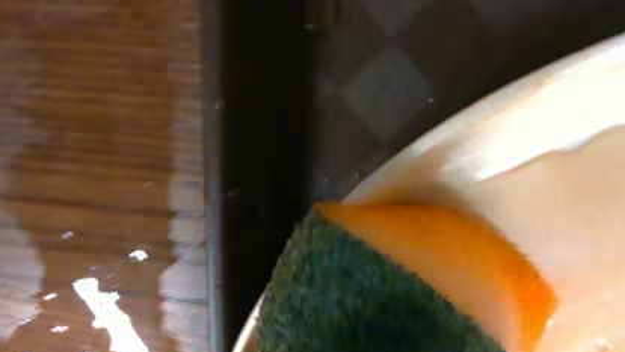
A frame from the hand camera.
What's the distance from my viewpoint to pixel <402, 74>? Answer in inches. Just the number.
=> 3.5
How far is pixel <145, 98> from where the picture was taken? Answer in inches. Just the number.
=> 4.0
Camera-wise, pixel <624, 24> or pixel <210, 165>, which is closer?
=> pixel <624, 24>
